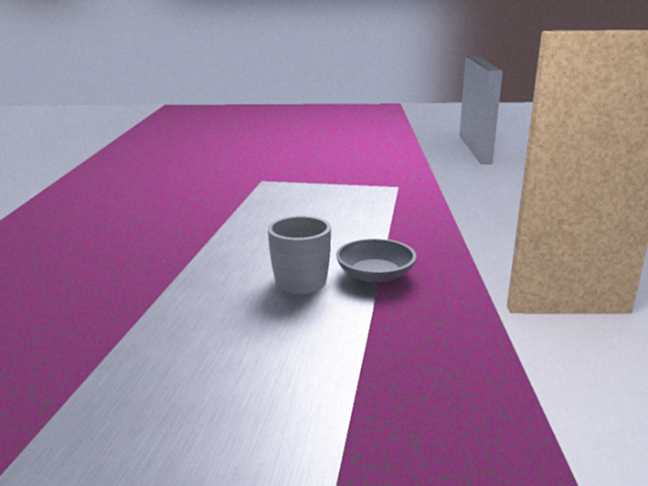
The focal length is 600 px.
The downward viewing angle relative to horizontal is 24 deg.
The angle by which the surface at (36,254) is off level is 0 deg.
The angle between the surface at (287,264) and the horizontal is 86 deg.
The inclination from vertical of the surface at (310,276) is 7 deg.
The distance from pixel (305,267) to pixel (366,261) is 9.6 centimeters.
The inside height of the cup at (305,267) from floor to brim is 5.6 centimeters.
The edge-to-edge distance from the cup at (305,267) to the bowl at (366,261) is 0.8 centimeters.
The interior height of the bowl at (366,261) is 1.9 centimeters.
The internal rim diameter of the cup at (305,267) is 5.7 centimeters.
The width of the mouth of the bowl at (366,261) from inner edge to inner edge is 7.9 centimeters.
